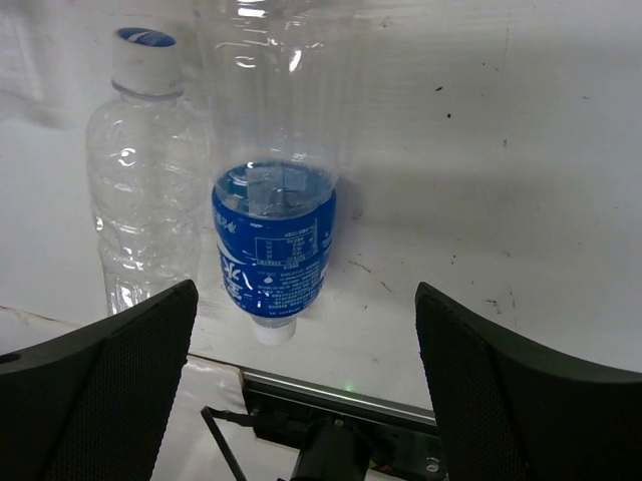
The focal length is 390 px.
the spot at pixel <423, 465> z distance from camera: 37 cm
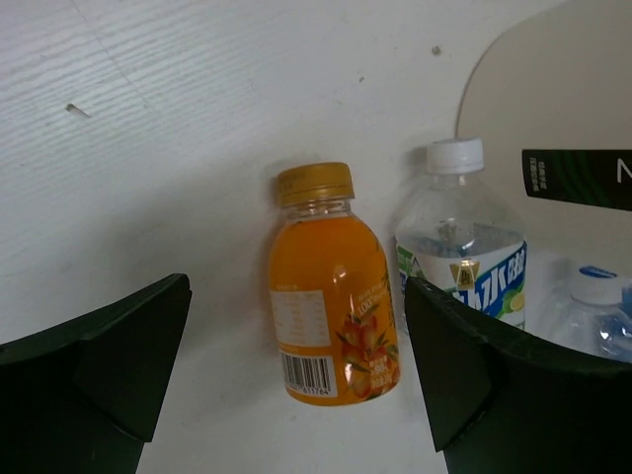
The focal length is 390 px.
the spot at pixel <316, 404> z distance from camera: 18 cm
